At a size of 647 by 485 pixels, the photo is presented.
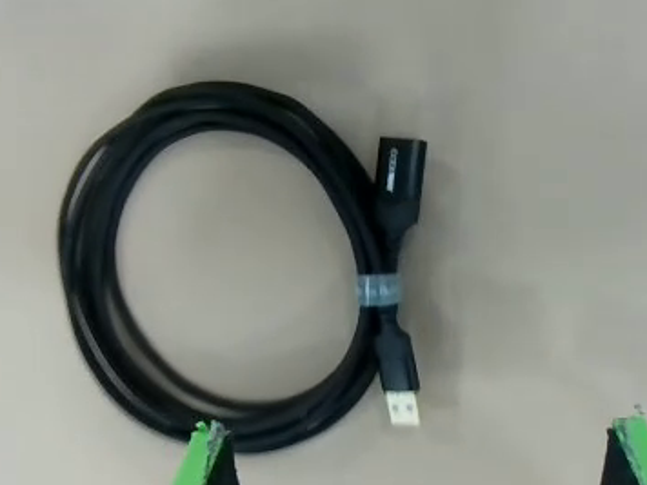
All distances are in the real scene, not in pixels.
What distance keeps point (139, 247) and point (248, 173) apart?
0.202 ft

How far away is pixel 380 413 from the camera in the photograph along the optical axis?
254 millimetres

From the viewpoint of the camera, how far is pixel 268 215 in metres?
0.264

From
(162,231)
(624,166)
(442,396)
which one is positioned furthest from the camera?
(162,231)

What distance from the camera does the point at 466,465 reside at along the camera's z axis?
245mm

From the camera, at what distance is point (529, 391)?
236 millimetres

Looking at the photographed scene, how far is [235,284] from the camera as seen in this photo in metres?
0.270

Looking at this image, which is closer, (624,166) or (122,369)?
(624,166)

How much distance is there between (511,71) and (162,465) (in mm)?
227

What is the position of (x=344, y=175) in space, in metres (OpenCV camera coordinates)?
(0.007, -0.025, 0.240)

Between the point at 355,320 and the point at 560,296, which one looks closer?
the point at 560,296

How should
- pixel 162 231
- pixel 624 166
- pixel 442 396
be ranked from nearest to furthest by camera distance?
pixel 624 166
pixel 442 396
pixel 162 231

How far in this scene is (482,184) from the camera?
9.34 inches

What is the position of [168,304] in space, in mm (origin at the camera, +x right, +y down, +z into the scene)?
(-68, 26, 281)

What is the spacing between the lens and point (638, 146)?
219 mm

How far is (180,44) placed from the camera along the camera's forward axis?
273 millimetres

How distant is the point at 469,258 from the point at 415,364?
0.151 ft

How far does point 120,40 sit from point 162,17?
0.077 feet

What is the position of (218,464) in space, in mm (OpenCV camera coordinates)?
(-23, 46, 132)

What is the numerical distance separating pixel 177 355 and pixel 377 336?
9.6cm

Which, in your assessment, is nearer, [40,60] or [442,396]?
[442,396]

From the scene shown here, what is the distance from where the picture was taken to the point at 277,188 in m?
0.262

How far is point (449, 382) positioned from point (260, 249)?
0.300 feet
